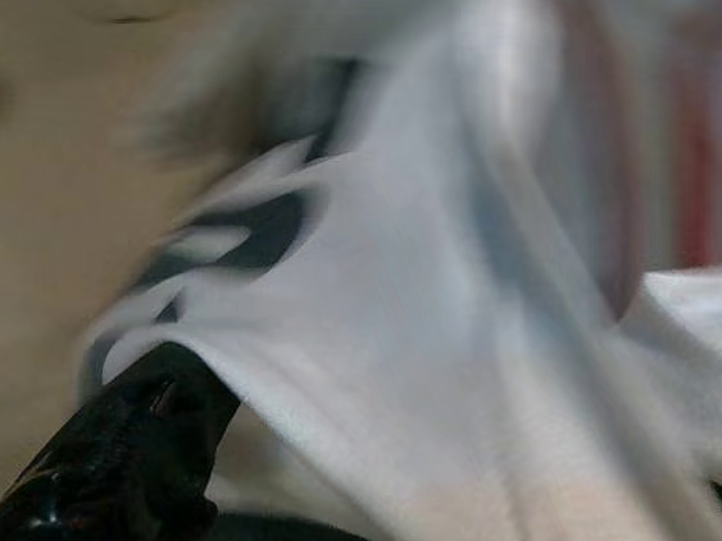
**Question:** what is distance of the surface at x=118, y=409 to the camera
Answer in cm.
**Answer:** Roughly 7.7 centimeters from the viewpoint.

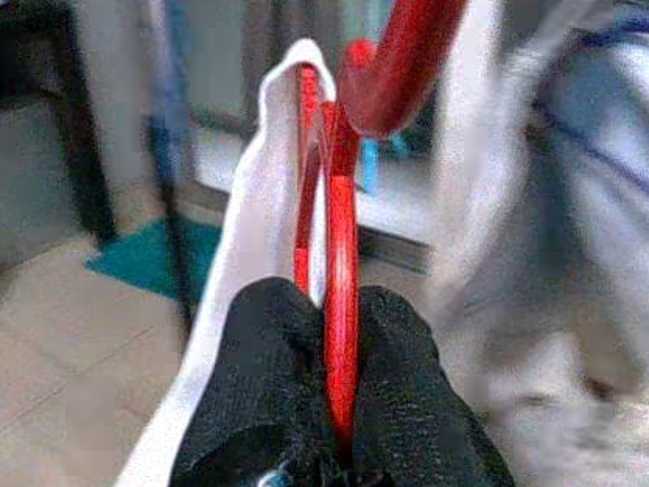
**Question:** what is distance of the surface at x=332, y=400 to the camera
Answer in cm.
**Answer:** Roughly 7.0 centimeters from the viewpoint.

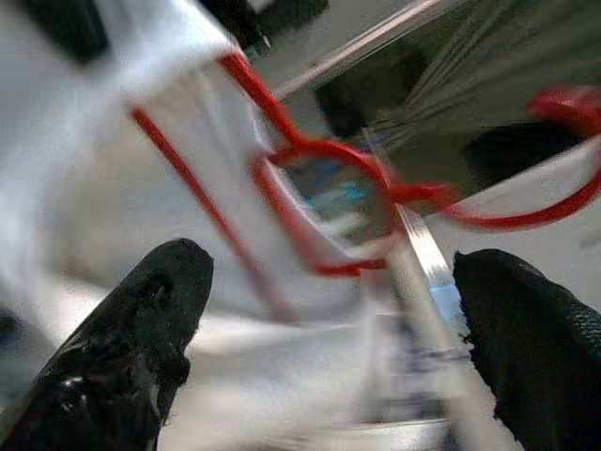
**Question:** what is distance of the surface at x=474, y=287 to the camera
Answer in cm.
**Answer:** Roughly 9.3 centimeters from the viewpoint.

